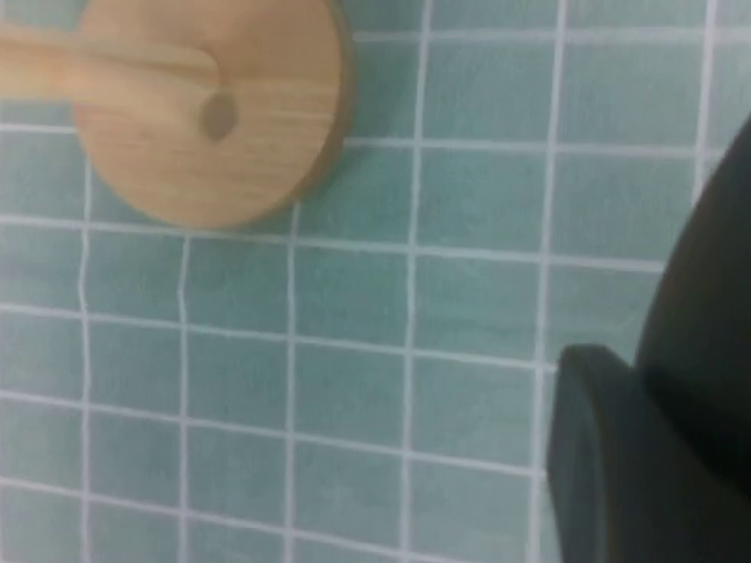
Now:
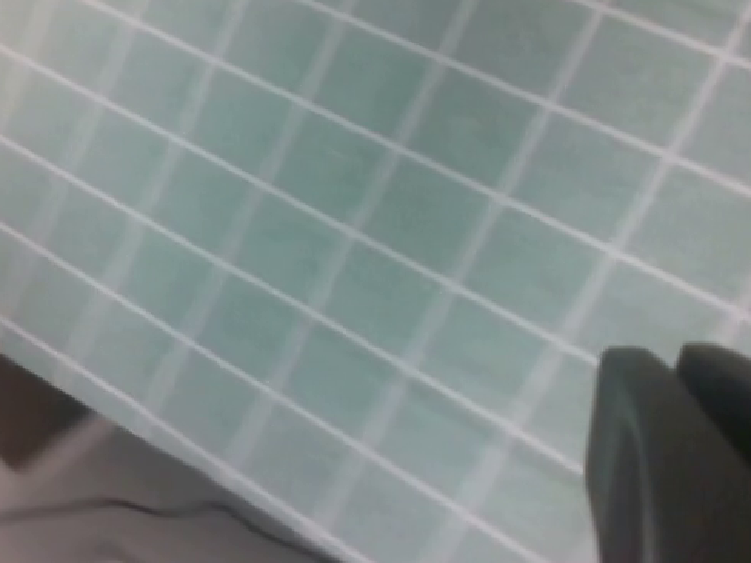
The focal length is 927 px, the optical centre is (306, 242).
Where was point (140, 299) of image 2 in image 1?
out of view
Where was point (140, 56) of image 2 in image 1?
[20, 514]
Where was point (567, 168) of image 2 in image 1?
[448, 507]
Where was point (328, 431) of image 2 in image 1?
out of view
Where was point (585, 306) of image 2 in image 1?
out of view
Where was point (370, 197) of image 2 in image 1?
out of view
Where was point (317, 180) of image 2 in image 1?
out of view
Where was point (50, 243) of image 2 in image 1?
out of view
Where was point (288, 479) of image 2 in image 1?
out of view
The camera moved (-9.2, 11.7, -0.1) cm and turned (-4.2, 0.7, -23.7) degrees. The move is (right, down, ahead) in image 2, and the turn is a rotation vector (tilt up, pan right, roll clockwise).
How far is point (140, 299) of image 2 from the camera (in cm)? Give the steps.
In image 1: out of view, so can't triangulate
Depth ~ 43.2 cm
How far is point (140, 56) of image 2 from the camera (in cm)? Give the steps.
In image 1: (20, 514)
Lens distortion: small
With the camera's turn undone = (20, 514) rotated by (4.2, -0.7, 23.7) degrees = (-59, 307)
Parallax in y = 307 - 56 = 251 px
Pixels from centre = 307 - 242 = 65 px
Depth = (focal length * move down - pixels from centre * move ahead) / parallax = (927 * 11.7 - 65 * (-0.1)) / 251 = (10845.9 - (-6.5)) / 251 = 10852.4 / 251 = 43.2 cm
